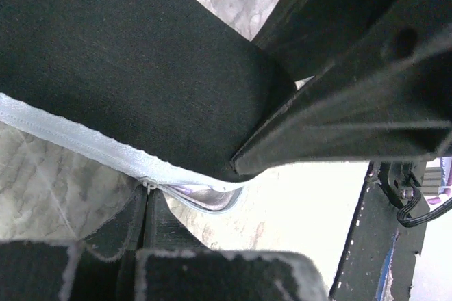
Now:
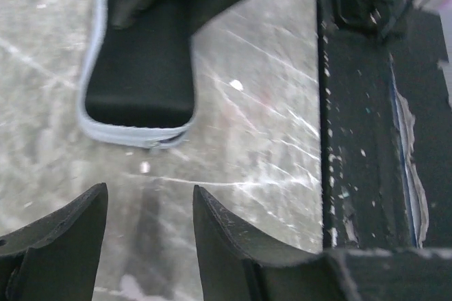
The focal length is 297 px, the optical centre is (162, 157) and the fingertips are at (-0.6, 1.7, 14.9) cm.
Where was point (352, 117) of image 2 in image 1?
[356, 274]
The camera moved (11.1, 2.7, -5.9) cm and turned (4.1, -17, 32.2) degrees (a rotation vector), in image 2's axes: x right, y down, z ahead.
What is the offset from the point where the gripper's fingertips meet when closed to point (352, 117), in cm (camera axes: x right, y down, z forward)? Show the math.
Match in image 1: (356, 274)
Lens distortion: small
Corrected for the turn = (356, 274) rotated by (-4.1, 17, -32.2) degrees = (580, 145)
Parallax in x = 580 - 352 = 228 px
Pixels from centre = 580 - 162 = 418 px
Depth = (focal length × move right - pixels from centre × move ahead) / parallax = (297 × 11.1 - 418 × (-5.9)) / 228 = (3296.7 - (-2466.2)) / 228 = 5762.9 / 228 = 25.3 cm
Right of the camera ≈ 16.4 cm
Down from the camera ≈ -3.5 cm
From the fingertips = (right, down, depth) - fingertips = (16.4, -3.5, 25.3) - (-0.6, 1.7, 14.9) = (17.0, -5.2, 10.4) cm
If I closed now, would that point be between the fingertips? no
